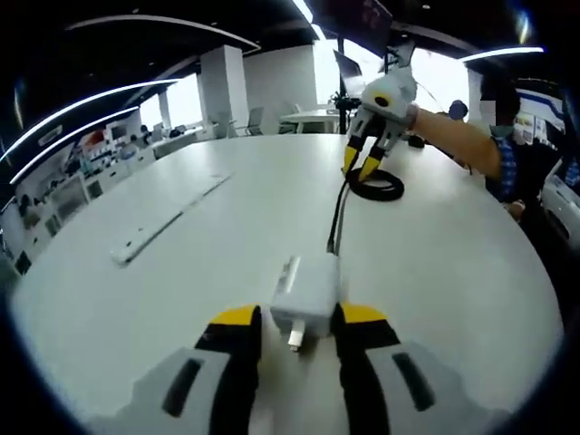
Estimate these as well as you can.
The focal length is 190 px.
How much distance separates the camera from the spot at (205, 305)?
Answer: About 13.1 cm from the camera.
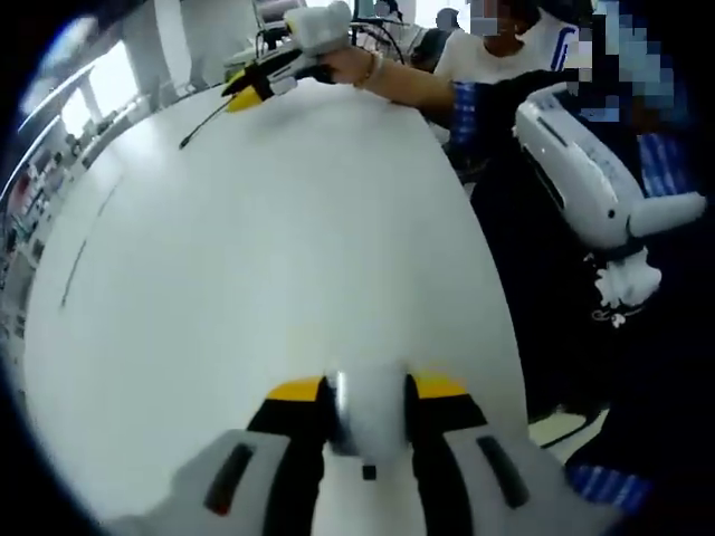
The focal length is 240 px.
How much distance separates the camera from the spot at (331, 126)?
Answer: About 26.6 cm from the camera.
